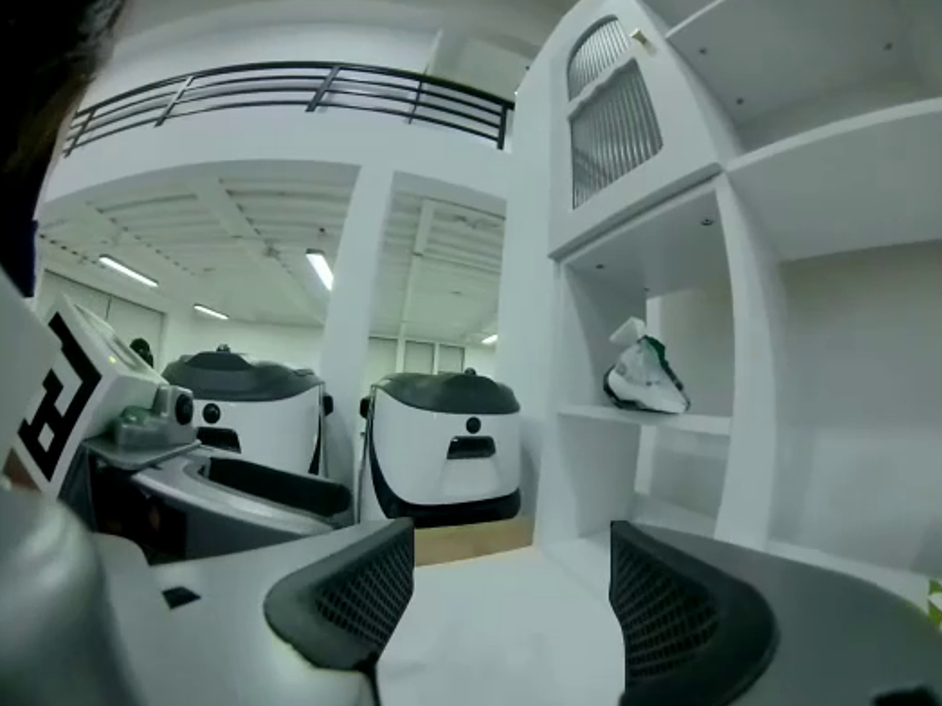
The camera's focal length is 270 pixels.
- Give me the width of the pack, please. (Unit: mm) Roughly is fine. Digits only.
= 72
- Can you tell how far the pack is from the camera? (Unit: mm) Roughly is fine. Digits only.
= 258
